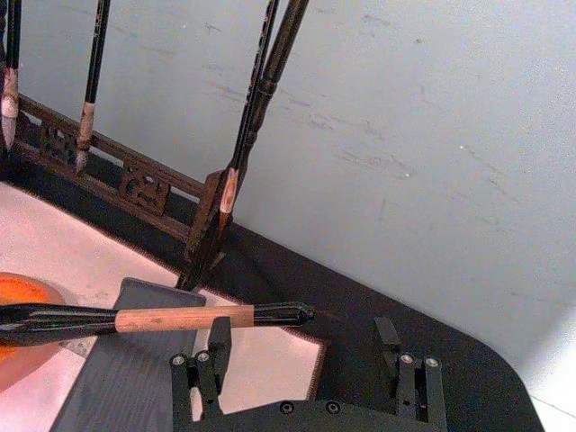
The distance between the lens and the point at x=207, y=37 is 42.1 cm.
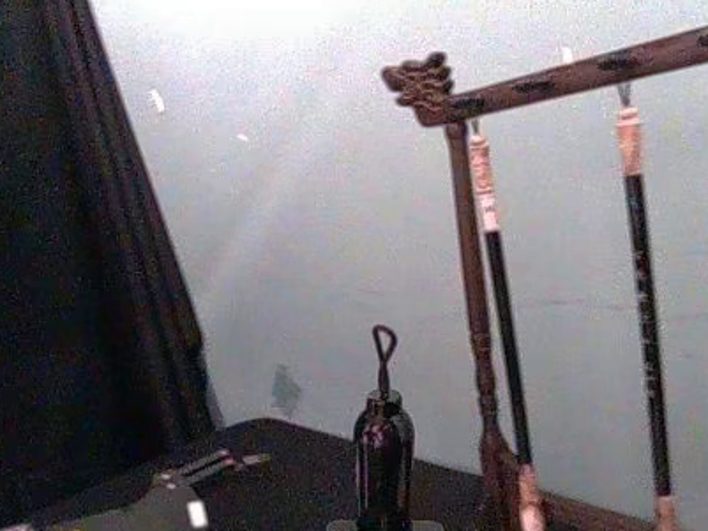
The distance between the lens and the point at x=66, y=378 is 99.3 cm.
